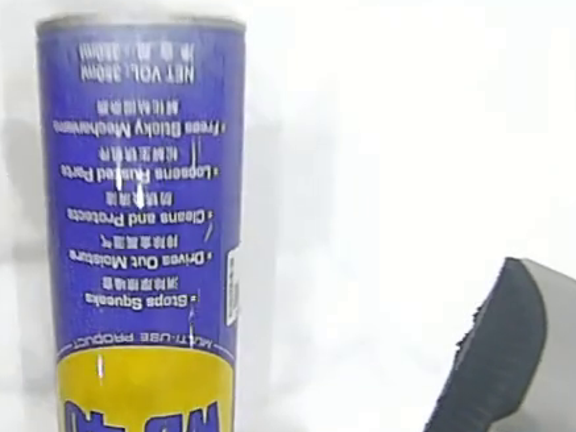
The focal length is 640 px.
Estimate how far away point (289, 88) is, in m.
0.239
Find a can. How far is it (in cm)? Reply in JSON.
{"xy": [137, 283], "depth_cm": 19.9}
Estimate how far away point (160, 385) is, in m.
0.207
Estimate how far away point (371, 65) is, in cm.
23.7
